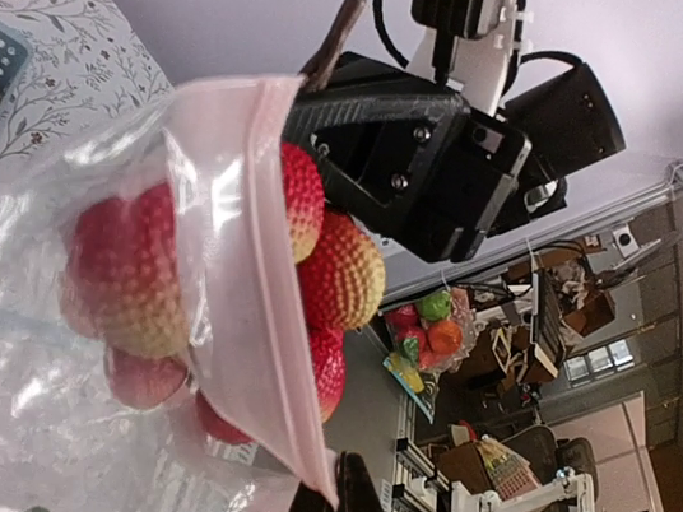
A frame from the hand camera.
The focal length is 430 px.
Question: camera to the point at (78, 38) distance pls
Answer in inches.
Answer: Approx. 18.9 inches

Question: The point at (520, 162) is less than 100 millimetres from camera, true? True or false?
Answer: False

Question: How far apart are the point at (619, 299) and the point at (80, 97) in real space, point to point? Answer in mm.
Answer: Approx. 5229 millimetres

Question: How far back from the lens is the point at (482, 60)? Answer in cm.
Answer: Approx. 17.5 centimetres

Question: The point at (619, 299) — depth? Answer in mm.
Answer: Approx. 4266 millimetres

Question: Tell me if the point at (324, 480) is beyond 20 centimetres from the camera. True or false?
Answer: False

